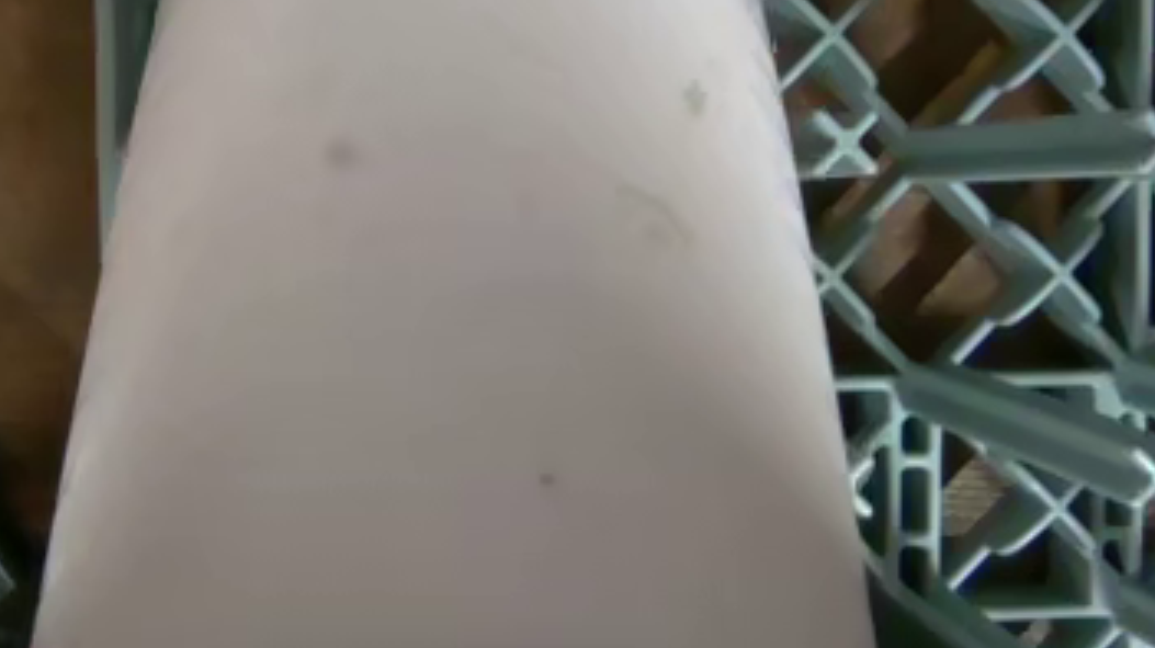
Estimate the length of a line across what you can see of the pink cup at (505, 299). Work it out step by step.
Actual size ≈ 6.3 cm
Edges: (97, 299), (817, 299)
Apparent size = 817 − 97 = 720 px
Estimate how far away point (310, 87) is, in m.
0.089
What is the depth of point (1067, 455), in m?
0.200
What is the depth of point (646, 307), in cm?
7.8
